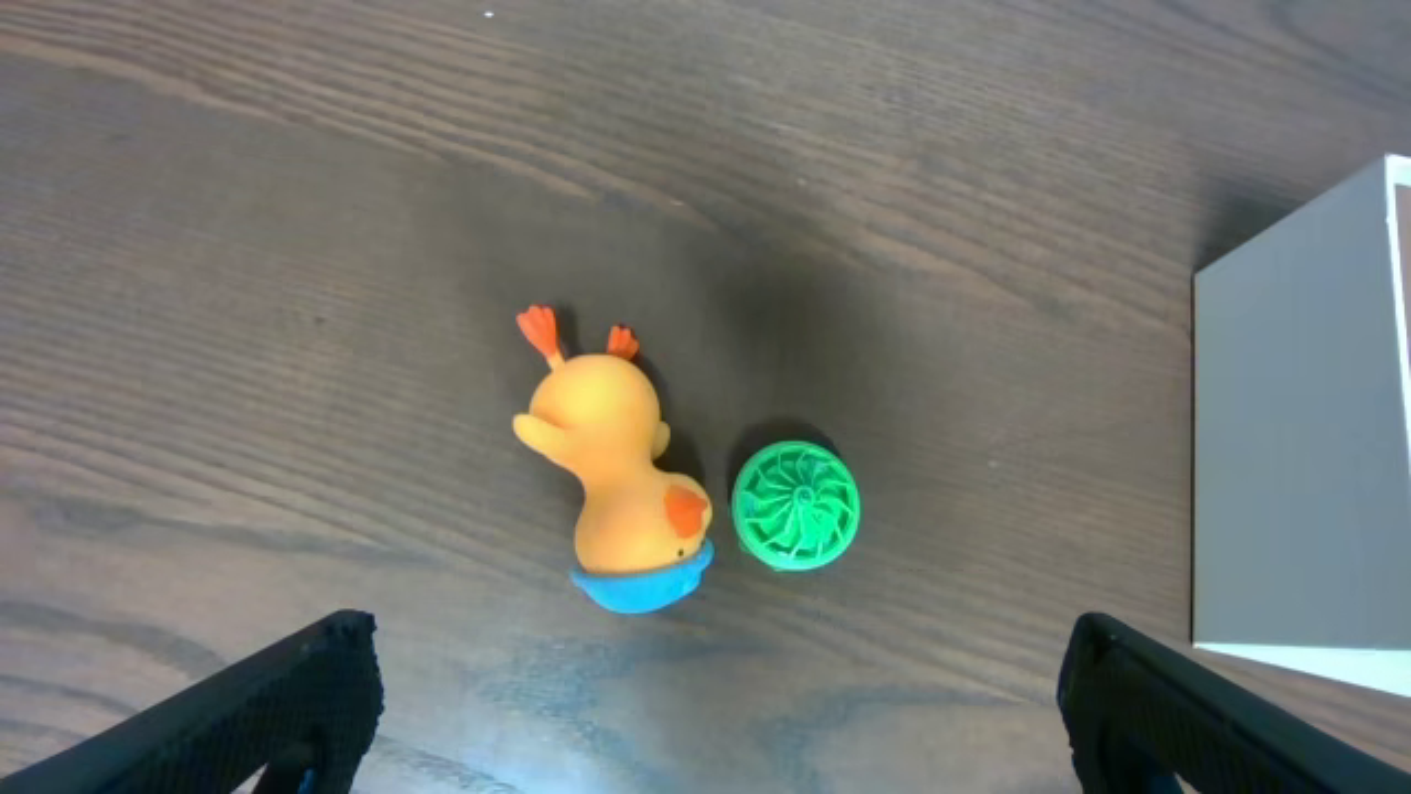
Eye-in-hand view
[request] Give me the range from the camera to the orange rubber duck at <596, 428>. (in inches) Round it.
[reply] 11 in.
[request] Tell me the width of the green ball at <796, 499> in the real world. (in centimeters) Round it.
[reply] It's about 5 cm across.
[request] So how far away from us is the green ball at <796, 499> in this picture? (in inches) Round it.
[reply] The green ball at <796, 499> sits about 11 in away.
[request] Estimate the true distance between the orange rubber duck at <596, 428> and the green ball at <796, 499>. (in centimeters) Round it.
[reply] Around 8 cm, point to point.
